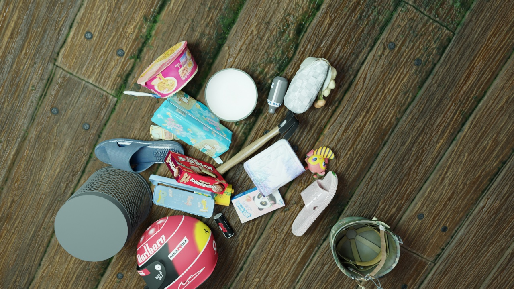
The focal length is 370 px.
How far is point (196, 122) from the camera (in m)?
1.050
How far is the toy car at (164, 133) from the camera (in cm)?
111.8
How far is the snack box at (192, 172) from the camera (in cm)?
107.7
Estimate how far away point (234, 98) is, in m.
1.054
